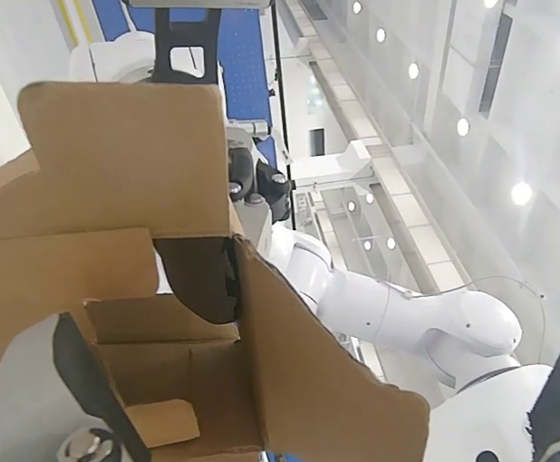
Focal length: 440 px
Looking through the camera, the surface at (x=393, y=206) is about 6.5m away.
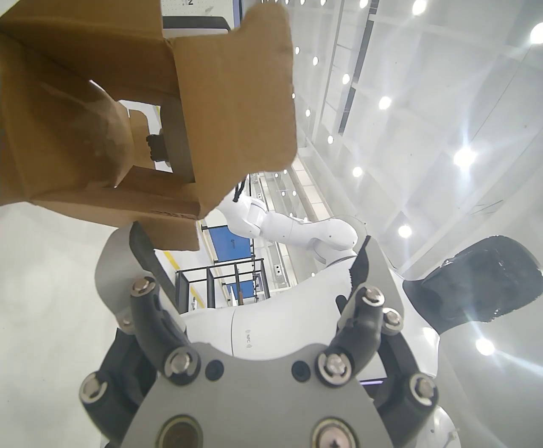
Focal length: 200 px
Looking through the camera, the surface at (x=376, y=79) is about 3.9m away.
